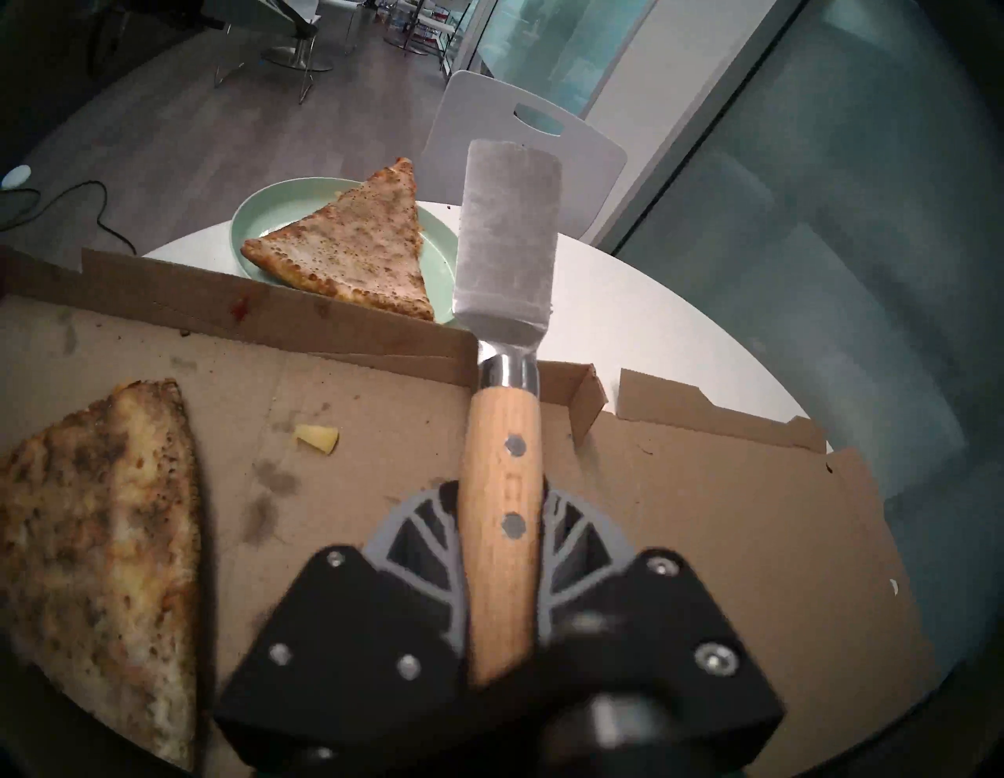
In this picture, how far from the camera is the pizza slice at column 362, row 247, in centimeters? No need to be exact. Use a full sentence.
The camera is separated from the pizza slice at column 362, row 247 by 28 centimetres.

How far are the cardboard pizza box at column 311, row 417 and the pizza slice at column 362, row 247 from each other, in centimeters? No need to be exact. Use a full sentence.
The direct distance between the cardboard pizza box at column 311, row 417 and the pizza slice at column 362, row 247 works out to 15 centimetres.

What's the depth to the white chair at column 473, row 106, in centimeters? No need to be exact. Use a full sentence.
The camera's distance to the white chair at column 473, row 106 comes out to 74 centimetres.

